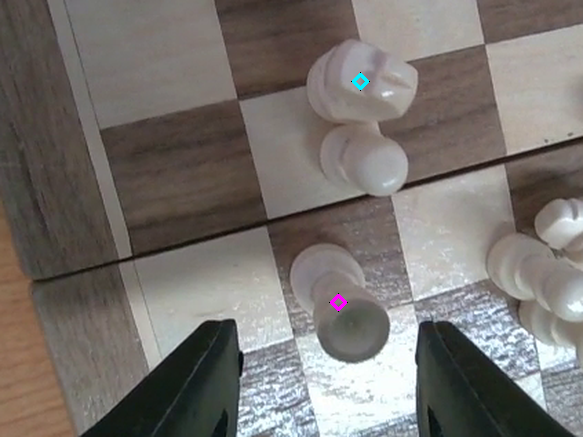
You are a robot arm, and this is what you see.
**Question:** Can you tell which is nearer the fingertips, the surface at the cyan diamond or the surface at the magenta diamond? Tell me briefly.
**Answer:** the surface at the magenta diamond

